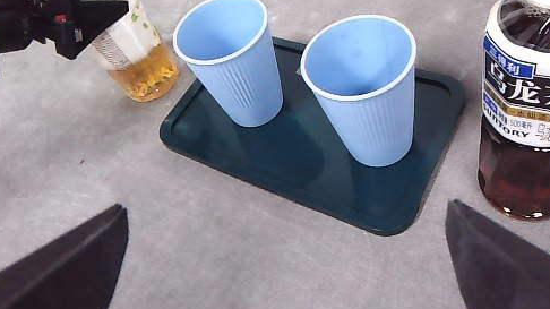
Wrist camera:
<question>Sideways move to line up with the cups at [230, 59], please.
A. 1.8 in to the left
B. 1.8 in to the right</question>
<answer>A.</answer>
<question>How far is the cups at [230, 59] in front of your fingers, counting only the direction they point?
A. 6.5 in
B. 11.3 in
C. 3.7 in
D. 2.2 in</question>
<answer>B.</answer>
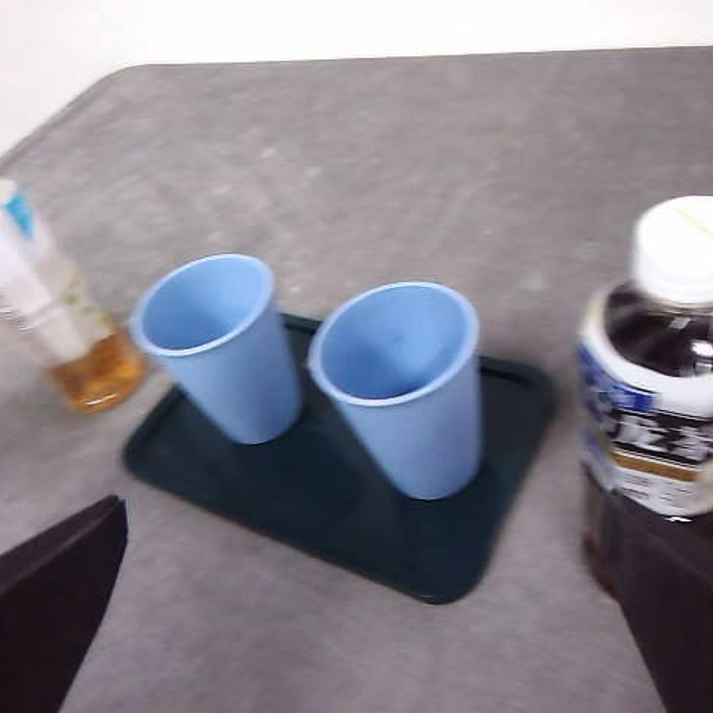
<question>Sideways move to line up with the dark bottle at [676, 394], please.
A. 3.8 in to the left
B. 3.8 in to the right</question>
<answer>B.</answer>
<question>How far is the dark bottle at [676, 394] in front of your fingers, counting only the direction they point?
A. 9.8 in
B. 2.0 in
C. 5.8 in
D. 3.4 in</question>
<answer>D.</answer>
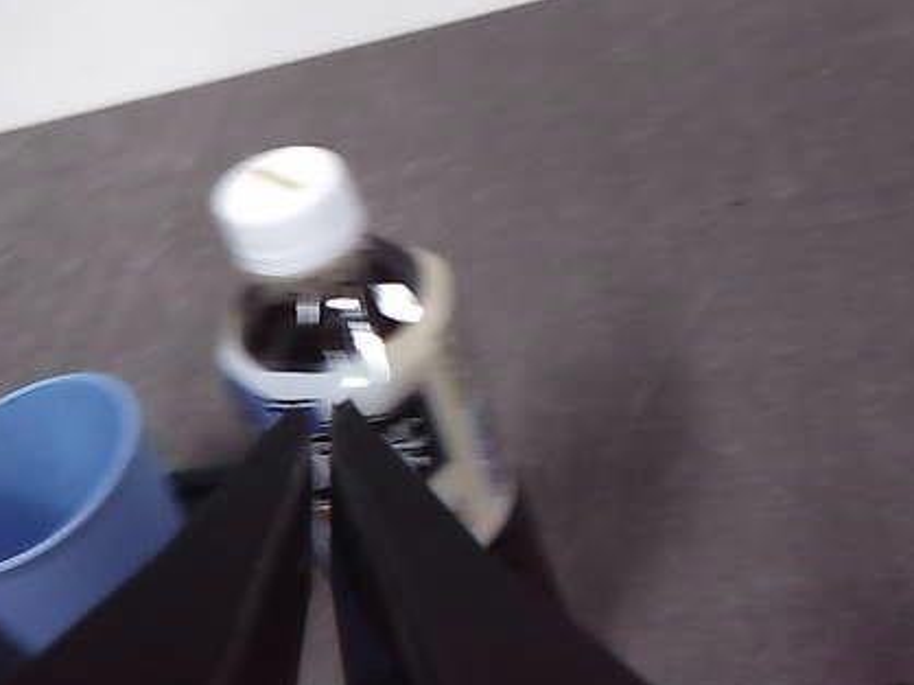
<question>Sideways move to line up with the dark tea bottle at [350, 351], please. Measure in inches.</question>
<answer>0.3 in to the right</answer>
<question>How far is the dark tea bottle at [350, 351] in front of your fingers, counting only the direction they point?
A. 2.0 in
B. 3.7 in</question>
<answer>B.</answer>
